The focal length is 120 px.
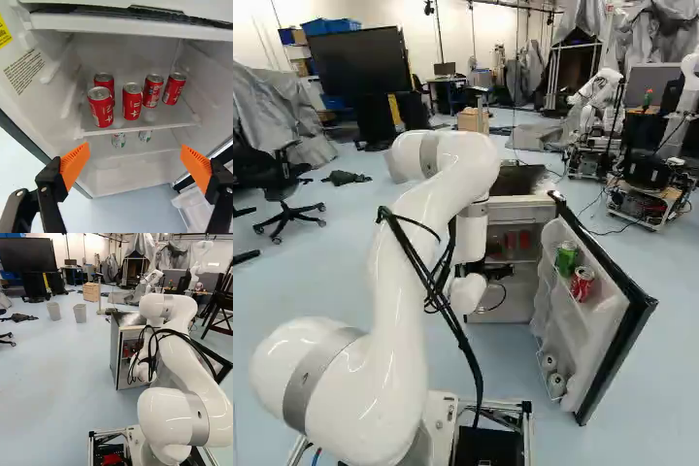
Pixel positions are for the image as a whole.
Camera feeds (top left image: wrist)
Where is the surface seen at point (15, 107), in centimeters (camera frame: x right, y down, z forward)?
(-11.6, -1.0, 15.5)

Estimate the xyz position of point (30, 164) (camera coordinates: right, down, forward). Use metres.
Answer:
(-0.463, 0.264, 0.704)

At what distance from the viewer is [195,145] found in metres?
0.374

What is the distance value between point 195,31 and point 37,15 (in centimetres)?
22.5

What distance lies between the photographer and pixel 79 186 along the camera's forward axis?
0.399 metres

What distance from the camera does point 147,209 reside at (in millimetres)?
513

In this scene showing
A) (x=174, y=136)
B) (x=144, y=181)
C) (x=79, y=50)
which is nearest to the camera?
(x=79, y=50)

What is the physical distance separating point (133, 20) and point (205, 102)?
0.307 m

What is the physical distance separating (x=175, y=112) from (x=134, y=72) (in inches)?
9.42

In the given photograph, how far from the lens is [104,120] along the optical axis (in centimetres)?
32.1

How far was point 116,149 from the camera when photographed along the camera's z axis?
462 millimetres

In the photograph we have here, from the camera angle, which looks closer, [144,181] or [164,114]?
[164,114]

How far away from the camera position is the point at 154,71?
0.481 metres

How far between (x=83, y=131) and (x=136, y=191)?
1.495ft

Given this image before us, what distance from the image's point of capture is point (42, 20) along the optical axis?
166 millimetres

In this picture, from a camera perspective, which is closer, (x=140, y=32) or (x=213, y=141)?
(x=140, y=32)

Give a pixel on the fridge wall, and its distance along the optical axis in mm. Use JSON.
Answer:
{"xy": [29, 108], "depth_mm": 177}

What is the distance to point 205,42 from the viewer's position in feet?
1.005

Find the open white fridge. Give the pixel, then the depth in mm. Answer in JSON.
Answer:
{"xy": [218, 72], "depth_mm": 268}
